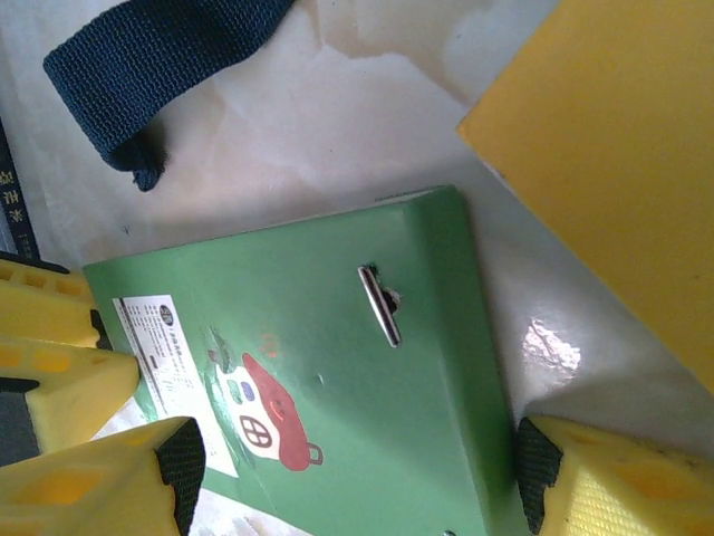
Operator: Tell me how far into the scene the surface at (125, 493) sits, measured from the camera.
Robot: About 65 millimeters from the camera.
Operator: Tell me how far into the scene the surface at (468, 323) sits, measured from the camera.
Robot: About 79 millimeters from the camera.
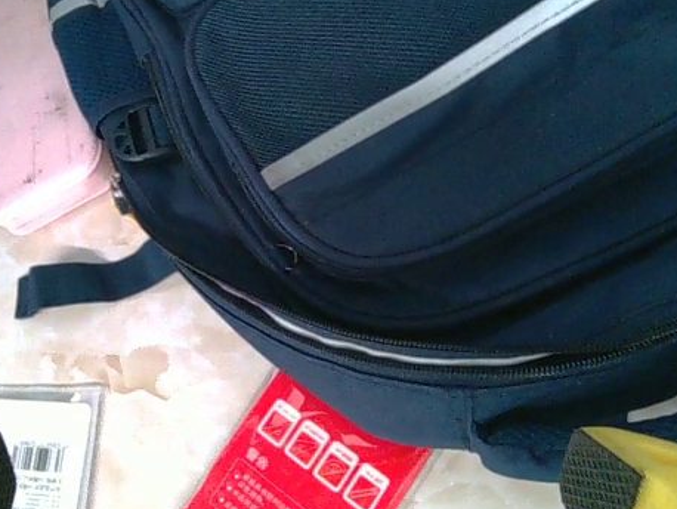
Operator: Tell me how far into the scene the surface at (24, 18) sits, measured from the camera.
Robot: About 365 millimeters from the camera.
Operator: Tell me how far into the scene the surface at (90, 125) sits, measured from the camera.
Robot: About 300 millimeters from the camera.
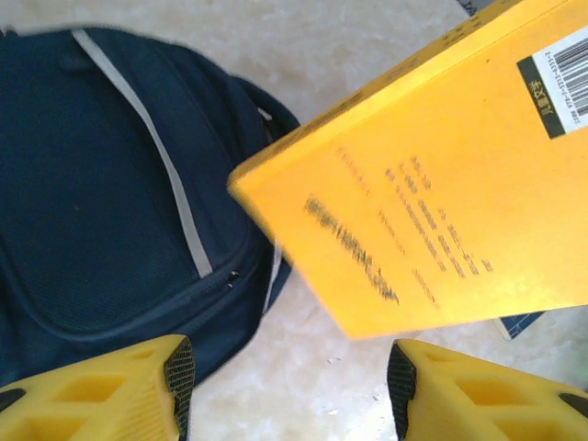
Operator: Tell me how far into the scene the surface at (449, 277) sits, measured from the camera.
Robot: About 196 millimeters from the camera.
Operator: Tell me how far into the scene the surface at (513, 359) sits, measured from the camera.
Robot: About 387 millimeters from the camera.
